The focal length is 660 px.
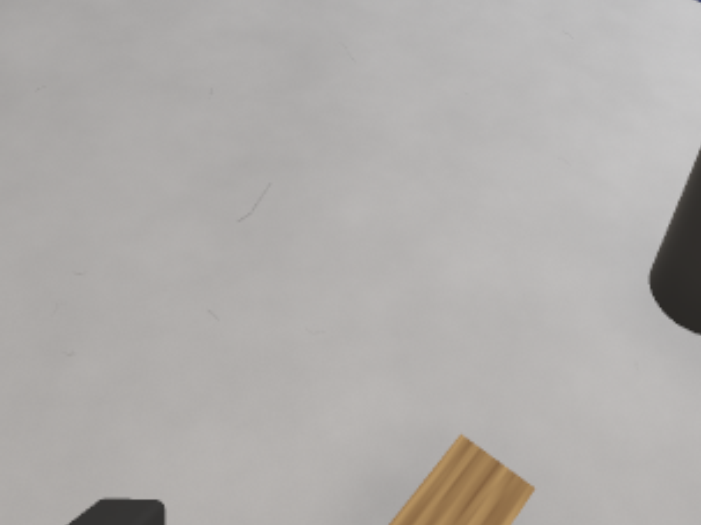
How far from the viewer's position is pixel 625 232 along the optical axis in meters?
0.319

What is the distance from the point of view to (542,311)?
0.950ft

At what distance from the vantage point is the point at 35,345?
0.905 ft

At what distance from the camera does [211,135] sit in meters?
0.354

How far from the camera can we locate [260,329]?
28.2cm

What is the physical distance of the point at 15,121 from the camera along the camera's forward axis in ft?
1.167

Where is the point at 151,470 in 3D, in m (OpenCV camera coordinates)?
(-0.072, 0.077, 0.244)

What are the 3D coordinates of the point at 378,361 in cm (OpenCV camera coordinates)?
(1.2, 4.2, 27.3)

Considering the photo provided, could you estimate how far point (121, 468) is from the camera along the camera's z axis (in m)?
0.244

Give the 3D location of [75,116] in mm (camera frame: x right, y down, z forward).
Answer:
(-138, -72, 359)

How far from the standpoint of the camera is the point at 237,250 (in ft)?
1.009

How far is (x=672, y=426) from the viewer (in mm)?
255
